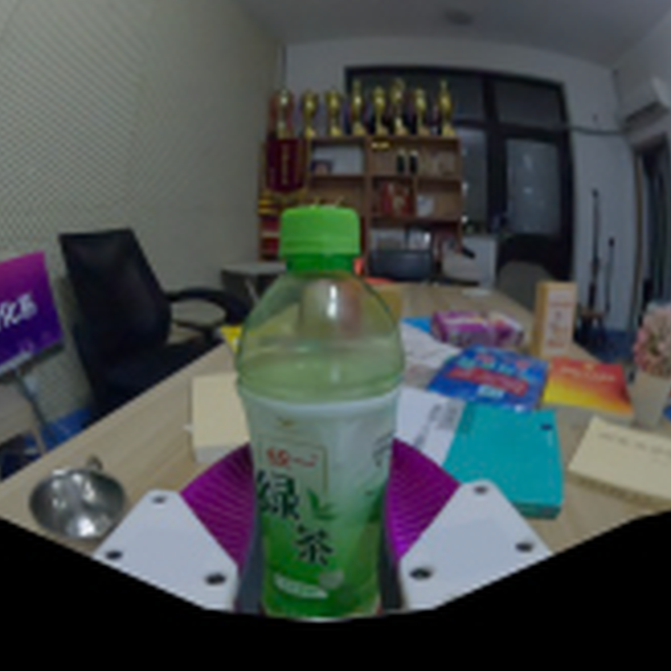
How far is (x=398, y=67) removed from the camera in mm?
2701

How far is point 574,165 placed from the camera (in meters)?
2.67

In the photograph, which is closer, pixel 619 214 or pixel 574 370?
pixel 574 370

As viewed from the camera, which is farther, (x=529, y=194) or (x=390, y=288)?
(x=529, y=194)

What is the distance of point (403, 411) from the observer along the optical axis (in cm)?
42.1

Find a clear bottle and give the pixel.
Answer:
(321,415)

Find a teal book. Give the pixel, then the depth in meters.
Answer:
(509,456), 0.322 meters

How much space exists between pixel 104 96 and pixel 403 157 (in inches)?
94.91

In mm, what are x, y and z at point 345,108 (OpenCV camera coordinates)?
(112, -2060, 2795)

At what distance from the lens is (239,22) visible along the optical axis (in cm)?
197.0

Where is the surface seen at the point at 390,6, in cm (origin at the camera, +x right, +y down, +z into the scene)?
(51.3, -272.4, 198.5)

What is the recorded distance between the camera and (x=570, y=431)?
1.168 feet

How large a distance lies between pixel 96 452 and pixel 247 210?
2.94m

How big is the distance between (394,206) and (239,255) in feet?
4.58

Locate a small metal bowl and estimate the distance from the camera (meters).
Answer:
(75, 501), 0.187 meters

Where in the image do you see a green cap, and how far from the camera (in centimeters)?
[321,239], 9.8 centimeters

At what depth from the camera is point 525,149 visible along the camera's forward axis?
2.75 metres

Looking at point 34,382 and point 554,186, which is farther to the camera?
point 554,186

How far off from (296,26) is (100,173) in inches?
97.60

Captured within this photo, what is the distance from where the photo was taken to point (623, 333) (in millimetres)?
2998

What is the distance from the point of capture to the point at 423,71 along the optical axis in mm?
2690

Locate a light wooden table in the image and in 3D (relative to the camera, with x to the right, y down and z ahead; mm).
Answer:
[128, 456], at (-218, 136, 322)
